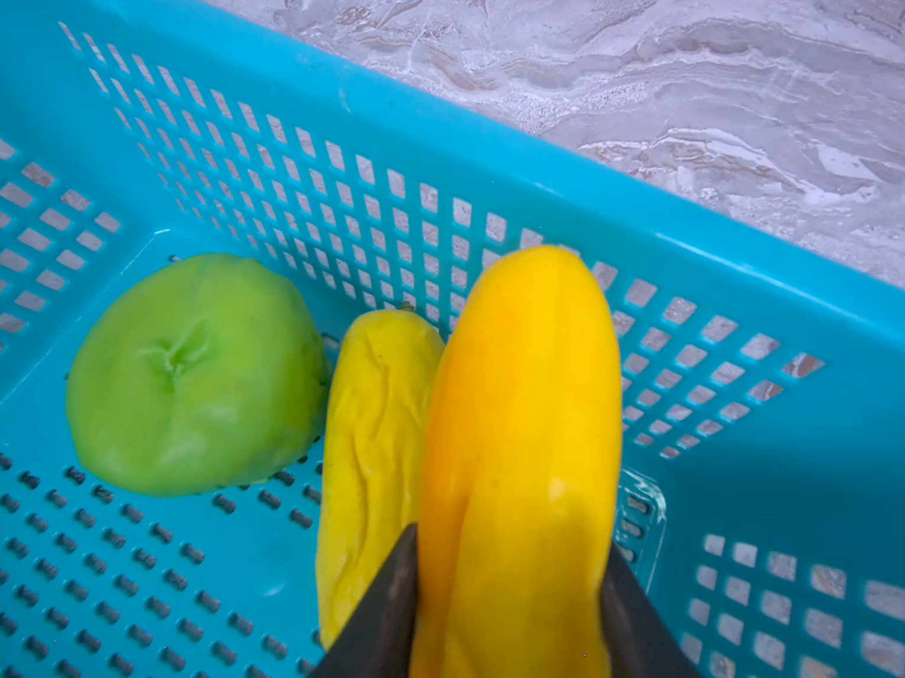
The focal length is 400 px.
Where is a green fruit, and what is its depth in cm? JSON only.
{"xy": [199, 375], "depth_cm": 10.9}
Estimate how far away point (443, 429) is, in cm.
8.2
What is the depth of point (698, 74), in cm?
26.2
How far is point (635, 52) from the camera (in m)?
0.268
